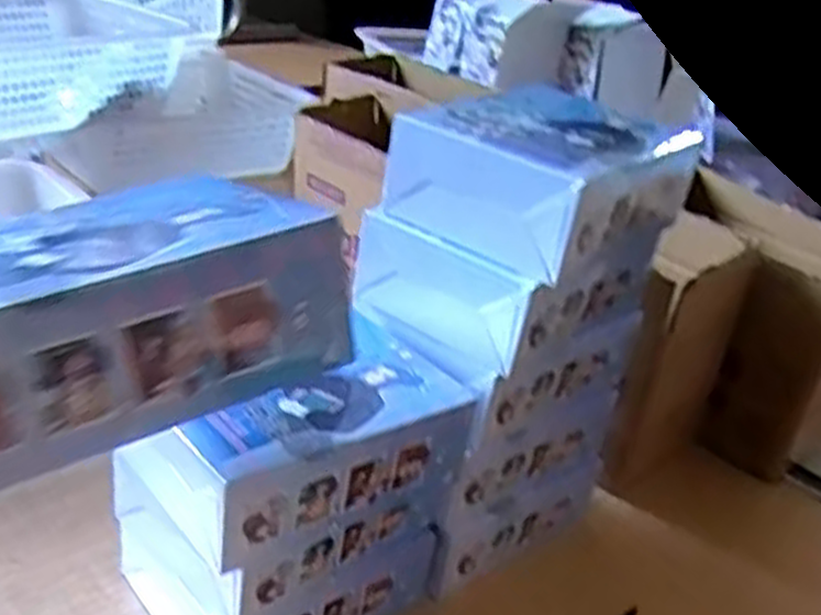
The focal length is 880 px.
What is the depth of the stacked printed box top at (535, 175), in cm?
49.0
